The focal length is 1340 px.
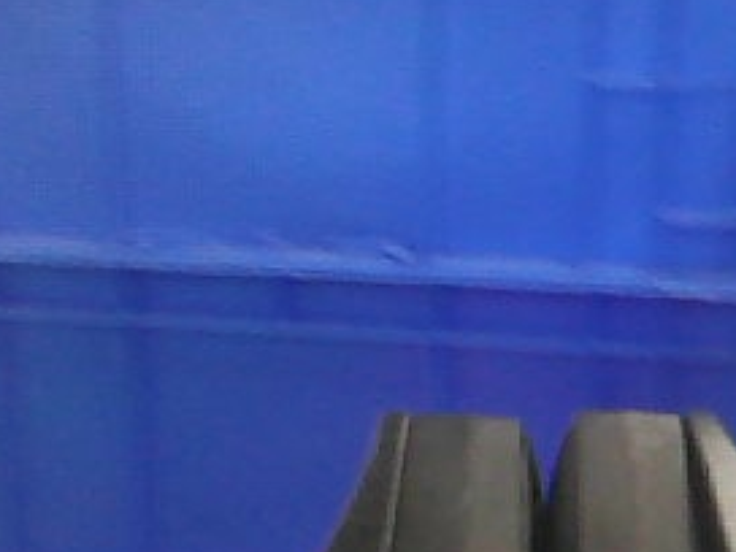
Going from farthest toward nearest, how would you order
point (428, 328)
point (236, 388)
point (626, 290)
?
point (236, 388), point (428, 328), point (626, 290)

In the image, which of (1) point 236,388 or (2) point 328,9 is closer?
(2) point 328,9

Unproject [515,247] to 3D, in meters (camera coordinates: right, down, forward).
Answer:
(0.058, -0.011, 0.528)

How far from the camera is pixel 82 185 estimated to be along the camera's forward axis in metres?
0.582

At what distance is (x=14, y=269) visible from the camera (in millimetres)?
600

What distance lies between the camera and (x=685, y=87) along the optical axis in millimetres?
486

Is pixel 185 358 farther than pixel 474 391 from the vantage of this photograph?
Yes

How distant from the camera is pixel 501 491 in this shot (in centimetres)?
10.3

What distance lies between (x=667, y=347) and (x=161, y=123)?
0.225 metres

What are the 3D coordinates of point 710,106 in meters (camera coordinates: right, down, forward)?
(0.127, -0.063, 0.486)

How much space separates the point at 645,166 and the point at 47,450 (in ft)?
0.983

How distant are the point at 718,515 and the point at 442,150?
1.423 ft

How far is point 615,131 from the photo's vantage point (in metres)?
0.500

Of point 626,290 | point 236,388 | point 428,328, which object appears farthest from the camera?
point 236,388

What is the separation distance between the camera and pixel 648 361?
52.2 cm

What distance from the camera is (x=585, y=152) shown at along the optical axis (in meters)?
0.507

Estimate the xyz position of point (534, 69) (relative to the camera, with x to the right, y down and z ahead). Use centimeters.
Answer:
(6.3, -7.9, 50.2)

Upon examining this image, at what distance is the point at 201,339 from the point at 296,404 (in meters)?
0.049

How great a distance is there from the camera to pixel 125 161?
572mm

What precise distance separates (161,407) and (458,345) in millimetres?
140

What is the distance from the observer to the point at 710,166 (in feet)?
1.617

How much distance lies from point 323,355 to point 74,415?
0.399ft

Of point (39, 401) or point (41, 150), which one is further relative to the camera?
point (39, 401)
